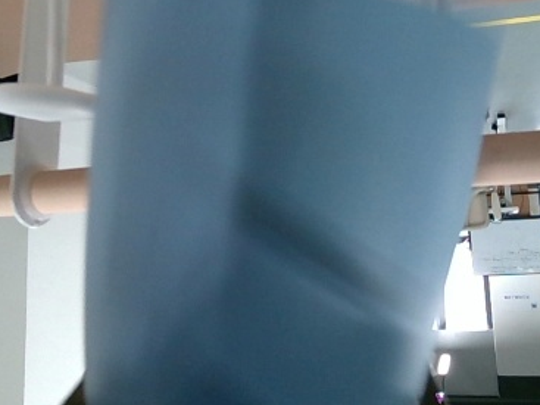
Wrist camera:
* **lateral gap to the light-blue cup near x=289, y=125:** right by 0.3 inches
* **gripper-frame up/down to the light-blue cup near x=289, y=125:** up by 2.9 inches
